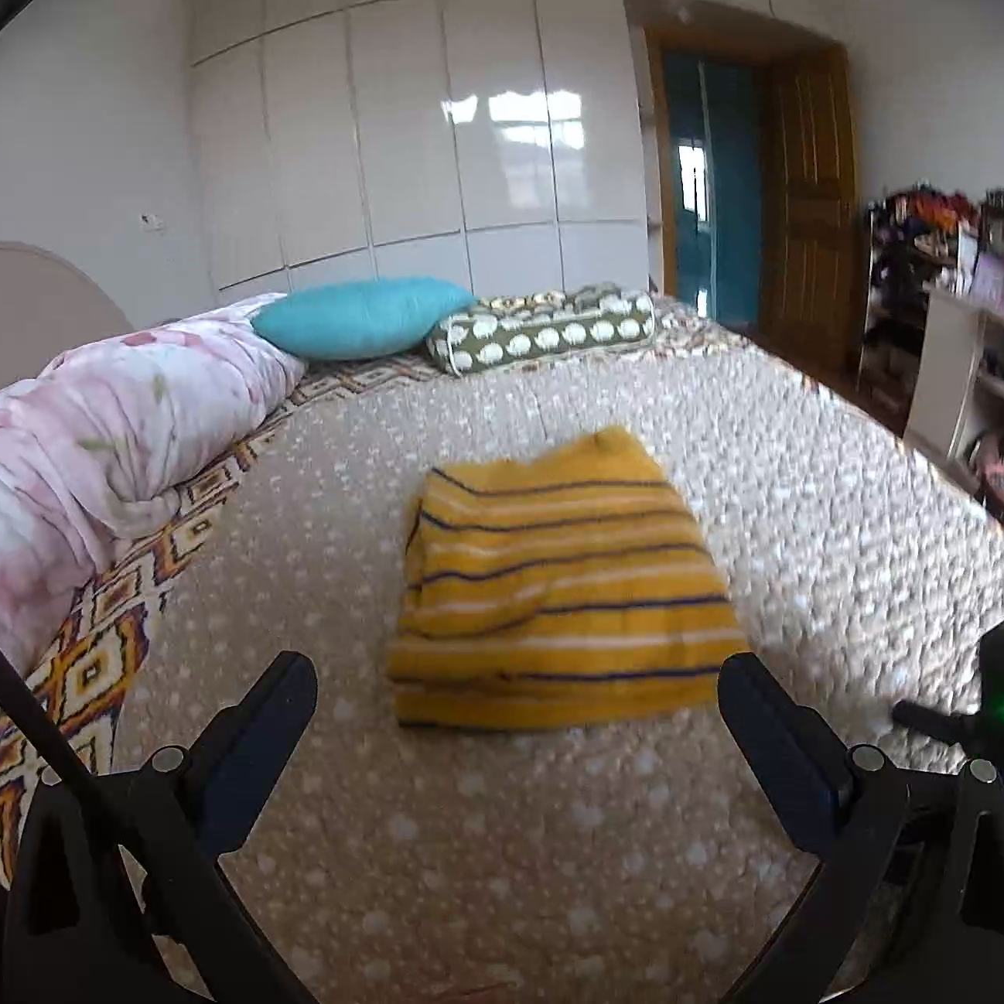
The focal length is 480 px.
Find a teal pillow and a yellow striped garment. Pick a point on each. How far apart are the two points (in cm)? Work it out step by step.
Teal pillow: pixel (348, 321), depth ≈ 76.6 cm
Yellow striped garment: pixel (562, 597), depth ≈ 27.0 cm
Offset in the image plane ≈ 51.9 cm
Depth offset = 76.6 − 27.0 = 49.6 cm
Total distance = √(offset in the image plane² + depth offset²) = √(51.9² + 49.6²) = 71.8 cm
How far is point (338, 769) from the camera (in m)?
0.240
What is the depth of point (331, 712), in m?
0.276
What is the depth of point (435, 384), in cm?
77.3
